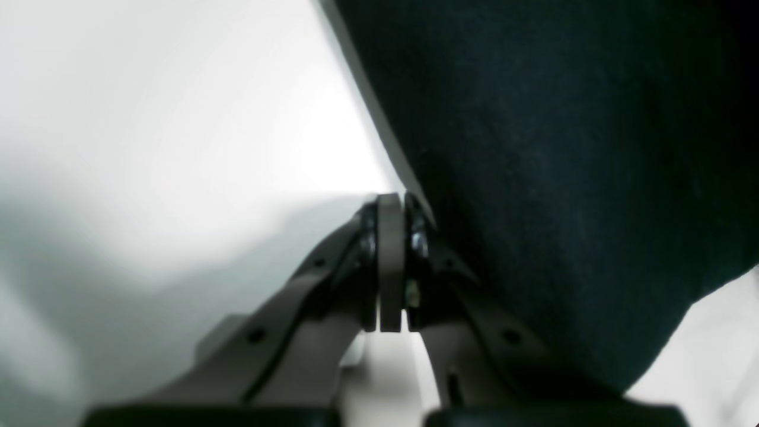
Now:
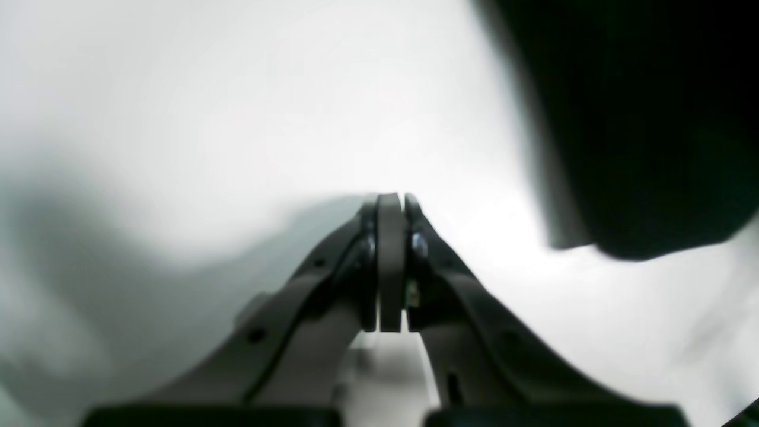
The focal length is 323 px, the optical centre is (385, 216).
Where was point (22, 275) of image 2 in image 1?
out of view
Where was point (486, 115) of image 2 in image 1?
hidden
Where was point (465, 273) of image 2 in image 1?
on the gripper
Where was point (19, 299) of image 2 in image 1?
out of view
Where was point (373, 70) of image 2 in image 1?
[264, 204]
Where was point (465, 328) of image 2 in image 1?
on the gripper
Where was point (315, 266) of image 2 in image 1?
on the gripper
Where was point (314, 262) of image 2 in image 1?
on the gripper
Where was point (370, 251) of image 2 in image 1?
on the gripper
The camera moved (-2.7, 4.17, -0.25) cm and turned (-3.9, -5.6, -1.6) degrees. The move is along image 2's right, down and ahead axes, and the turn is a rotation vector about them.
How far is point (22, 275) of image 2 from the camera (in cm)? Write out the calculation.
In image 1: out of view, so can't triangulate
Depth by eye ≈ 12.4 cm
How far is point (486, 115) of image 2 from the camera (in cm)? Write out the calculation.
In image 1: hidden, so can't triangulate
Depth by eye ≈ 12.5 cm
